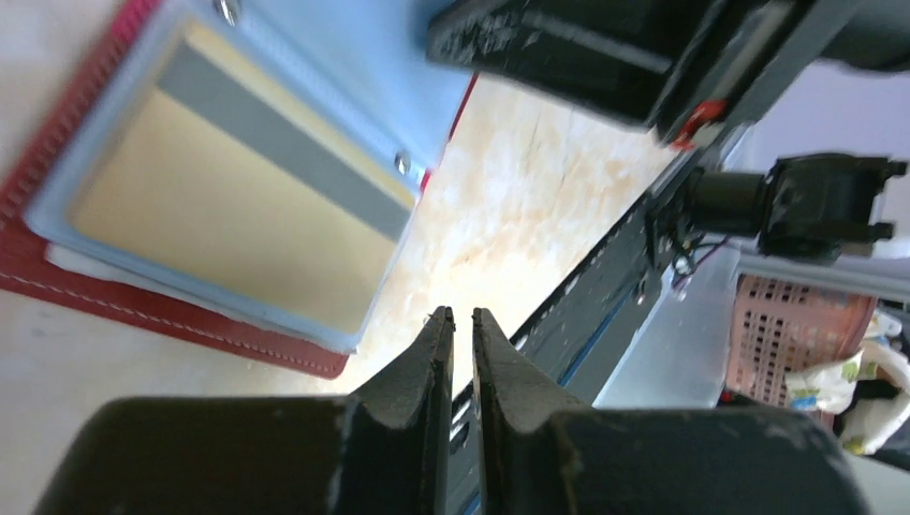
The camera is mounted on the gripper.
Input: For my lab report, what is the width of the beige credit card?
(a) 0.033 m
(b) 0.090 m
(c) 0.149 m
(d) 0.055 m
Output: (d) 0.055 m
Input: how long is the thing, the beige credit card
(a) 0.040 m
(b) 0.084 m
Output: (b) 0.084 m
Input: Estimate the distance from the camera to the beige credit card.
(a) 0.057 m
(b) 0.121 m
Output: (b) 0.121 m
